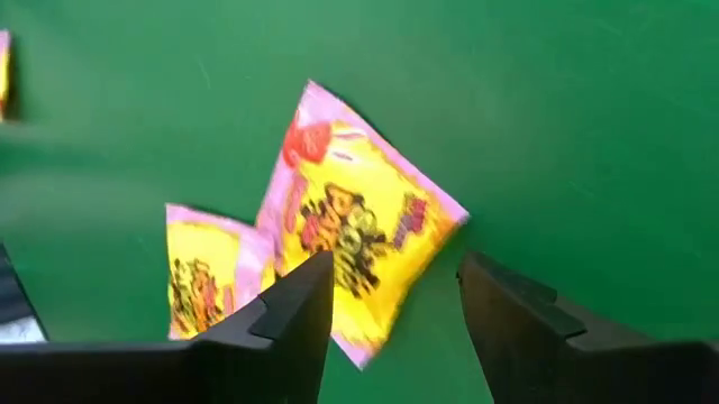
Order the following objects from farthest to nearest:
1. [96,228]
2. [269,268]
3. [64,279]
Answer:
[64,279] → [96,228] → [269,268]

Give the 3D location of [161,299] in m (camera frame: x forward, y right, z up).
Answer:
(0.221, -0.125, -0.059)

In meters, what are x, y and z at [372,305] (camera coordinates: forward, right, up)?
(0.130, 0.002, -0.037)

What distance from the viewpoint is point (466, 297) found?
97mm

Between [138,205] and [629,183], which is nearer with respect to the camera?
[629,183]

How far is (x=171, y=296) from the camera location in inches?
7.70

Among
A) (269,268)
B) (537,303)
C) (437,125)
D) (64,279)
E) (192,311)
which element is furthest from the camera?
(64,279)

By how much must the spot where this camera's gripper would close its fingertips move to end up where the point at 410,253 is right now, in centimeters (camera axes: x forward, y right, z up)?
(1.1, 0.4, 0.2)

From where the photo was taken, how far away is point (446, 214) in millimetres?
116

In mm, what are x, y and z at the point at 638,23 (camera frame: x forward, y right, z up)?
(91, 69, 45)

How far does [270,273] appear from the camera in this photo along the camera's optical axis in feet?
0.53

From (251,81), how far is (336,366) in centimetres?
13.0

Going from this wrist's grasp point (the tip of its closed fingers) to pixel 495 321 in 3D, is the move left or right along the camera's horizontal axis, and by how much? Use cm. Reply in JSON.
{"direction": "right", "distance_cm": 1.8}

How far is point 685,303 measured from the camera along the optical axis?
0.09 m

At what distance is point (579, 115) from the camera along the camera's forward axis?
10.0cm

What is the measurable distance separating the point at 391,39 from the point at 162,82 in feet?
0.47

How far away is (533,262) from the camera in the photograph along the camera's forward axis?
0.11 metres

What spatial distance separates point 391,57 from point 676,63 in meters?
0.08

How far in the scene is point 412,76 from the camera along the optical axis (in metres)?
0.12

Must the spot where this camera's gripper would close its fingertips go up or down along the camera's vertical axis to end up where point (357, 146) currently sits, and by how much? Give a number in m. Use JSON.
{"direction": "up", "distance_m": 0.039}

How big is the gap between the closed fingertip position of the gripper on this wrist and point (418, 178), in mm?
30

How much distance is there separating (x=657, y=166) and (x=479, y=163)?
0.148 feet

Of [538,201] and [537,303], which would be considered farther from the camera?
[538,201]

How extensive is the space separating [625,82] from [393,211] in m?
0.07

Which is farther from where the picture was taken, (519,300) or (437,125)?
(437,125)

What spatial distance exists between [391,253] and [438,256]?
0.64 inches

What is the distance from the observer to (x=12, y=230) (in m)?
0.36
